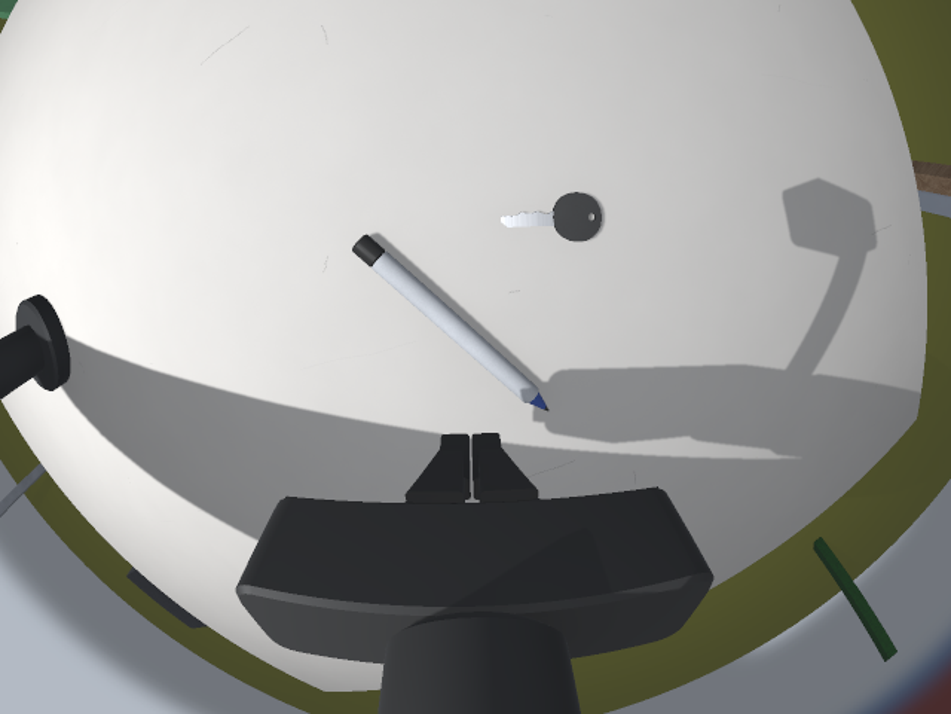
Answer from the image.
the marker left-right offset from the jaws = left 0.01 meters
end effector aim correction toward the key = right 0.05 meters / up 0.08 meters
L/R of the spot at pixel (271, 482) w.r.t. gripper = left
TCP approach offset of the key = 0.06 meters
fingertips to the spot at pixel (159, 95) = left 0.19 meters / up 0.18 meters / forward 0.07 meters
distance, fingertips to the spot at pixel (483, 397) = 0.07 meters
forward reach from the gripper tips to the marker = 0.05 meters
